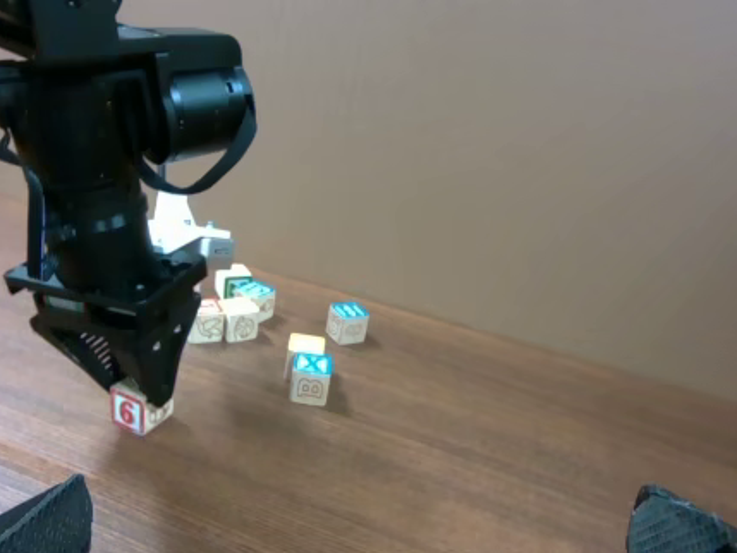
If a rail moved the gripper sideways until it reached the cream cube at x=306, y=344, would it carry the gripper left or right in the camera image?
left
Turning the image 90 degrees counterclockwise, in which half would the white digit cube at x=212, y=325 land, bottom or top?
bottom
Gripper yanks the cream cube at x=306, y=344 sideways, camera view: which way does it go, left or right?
right
